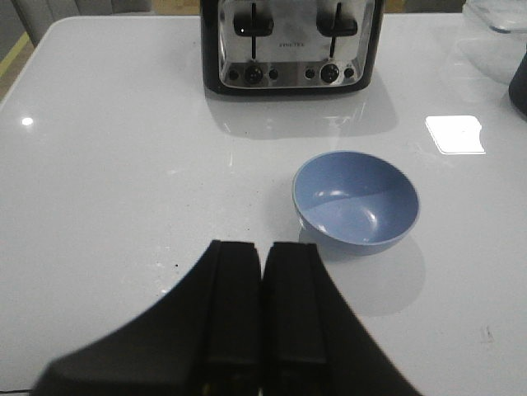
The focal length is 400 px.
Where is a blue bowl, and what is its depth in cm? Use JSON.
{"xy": [356, 202], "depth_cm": 48.2}
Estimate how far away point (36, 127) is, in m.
0.579
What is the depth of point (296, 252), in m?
0.108
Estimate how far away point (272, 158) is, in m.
0.544
